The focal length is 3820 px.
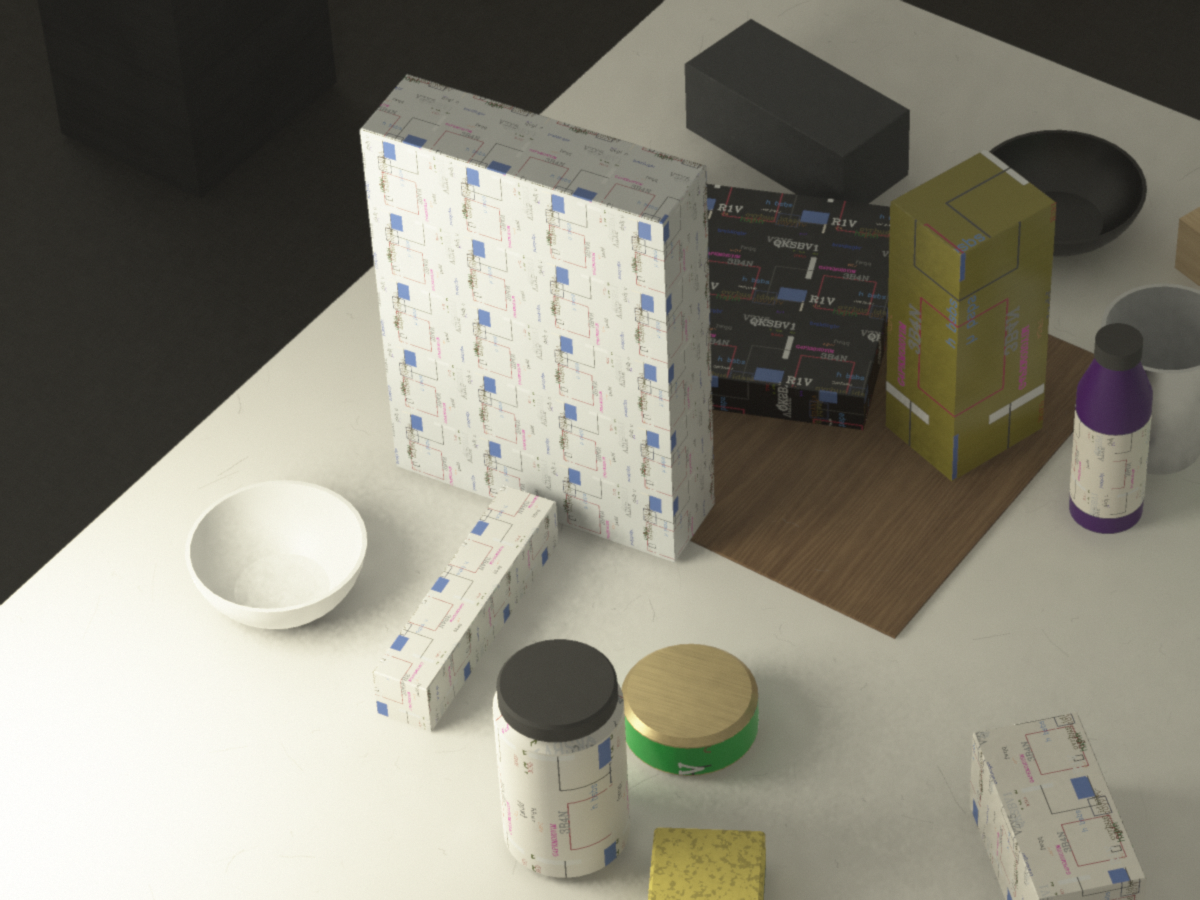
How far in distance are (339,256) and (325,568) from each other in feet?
4.455

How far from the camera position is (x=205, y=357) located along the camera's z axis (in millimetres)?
3707

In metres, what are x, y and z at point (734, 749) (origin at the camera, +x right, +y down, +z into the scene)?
(0.082, 0.183, 2.339)

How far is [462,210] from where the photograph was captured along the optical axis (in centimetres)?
234.1

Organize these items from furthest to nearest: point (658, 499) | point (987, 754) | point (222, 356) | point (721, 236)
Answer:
1. point (222, 356)
2. point (721, 236)
3. point (658, 499)
4. point (987, 754)

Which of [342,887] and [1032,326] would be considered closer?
[342,887]

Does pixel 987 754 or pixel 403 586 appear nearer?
pixel 987 754

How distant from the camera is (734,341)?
257.0 cm

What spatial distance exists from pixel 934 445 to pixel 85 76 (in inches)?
62.30

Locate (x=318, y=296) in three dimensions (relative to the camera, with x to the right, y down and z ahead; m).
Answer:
(-0.277, -0.151, 3.763)

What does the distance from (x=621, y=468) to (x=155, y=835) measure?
1.234 ft

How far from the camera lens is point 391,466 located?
254.7cm

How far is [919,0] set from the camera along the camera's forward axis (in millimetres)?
4057

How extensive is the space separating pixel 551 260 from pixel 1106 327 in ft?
1.166

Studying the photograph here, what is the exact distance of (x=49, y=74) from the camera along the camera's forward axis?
4025 millimetres

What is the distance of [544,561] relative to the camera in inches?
97.47

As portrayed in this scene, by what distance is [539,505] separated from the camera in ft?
8.072
